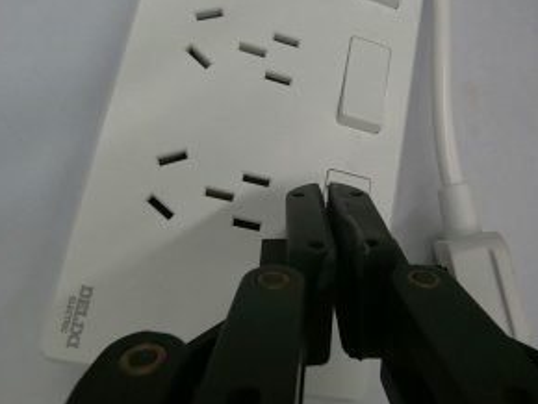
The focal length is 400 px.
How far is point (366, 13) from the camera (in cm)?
12.7
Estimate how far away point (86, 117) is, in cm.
12.8
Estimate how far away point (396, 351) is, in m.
0.072
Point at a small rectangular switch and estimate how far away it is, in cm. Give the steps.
Location: (360, 108)
Endpoints: (343, 81), (385, 88)
Size in the image = √((385 - 343)² + (88 - 81)²) = 43 px
Real size ≈ 1.3 cm
Depth = focal length · real size / size in the image = 400 · 1.3 / 43 = 12.1 cm
